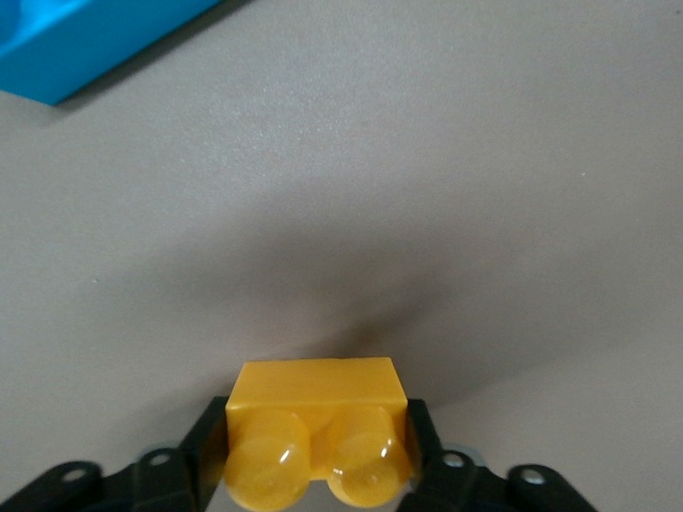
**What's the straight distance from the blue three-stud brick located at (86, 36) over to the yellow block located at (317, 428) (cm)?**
14 cm

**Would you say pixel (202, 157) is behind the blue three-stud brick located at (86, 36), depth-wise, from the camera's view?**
yep

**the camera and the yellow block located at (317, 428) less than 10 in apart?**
yep

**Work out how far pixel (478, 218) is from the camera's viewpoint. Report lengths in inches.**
7 in

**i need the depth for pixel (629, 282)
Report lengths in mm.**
180 mm

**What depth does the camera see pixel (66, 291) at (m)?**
0.16 m

